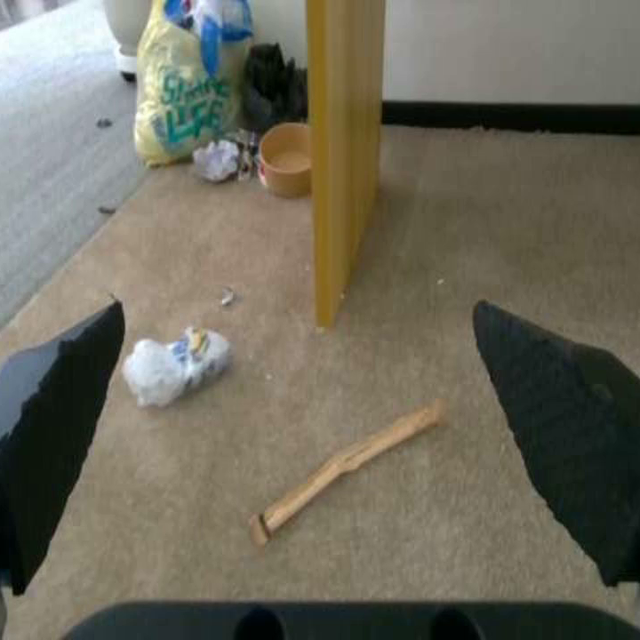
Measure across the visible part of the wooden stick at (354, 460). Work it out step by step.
Real size ≈ 27.0 cm
Edge pixels: (251, 532), (440, 402)
Apparent size = √((440 − 251)² + (532 − 402)²) = 229 px
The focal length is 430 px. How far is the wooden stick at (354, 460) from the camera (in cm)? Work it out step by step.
Depth = focal length × real size ÷ apparent size = 430 × 27.0 ÷ 229 = 50.7 cm
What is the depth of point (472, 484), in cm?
47.9
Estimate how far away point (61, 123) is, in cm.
146.9
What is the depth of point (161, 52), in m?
1.040
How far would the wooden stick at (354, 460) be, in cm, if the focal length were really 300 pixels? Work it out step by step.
Depth = focal length × real size ÷ apparent size = 300 × 27.0 ÷ 229 = 35.4 cm
